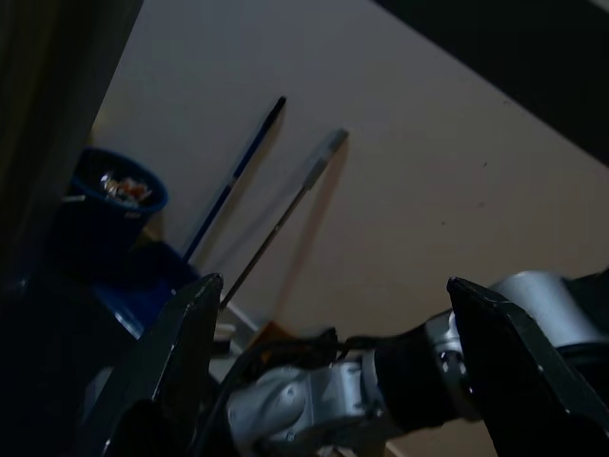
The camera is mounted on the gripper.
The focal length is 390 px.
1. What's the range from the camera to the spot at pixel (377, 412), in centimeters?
approximately 27.0 cm
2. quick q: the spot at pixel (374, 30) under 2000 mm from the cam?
yes
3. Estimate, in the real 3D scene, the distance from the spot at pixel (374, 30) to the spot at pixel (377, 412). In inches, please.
approximately 33.7 in
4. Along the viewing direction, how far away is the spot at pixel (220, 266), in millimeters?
approximately 1181 mm
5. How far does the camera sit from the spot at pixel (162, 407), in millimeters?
approximately 67 mm
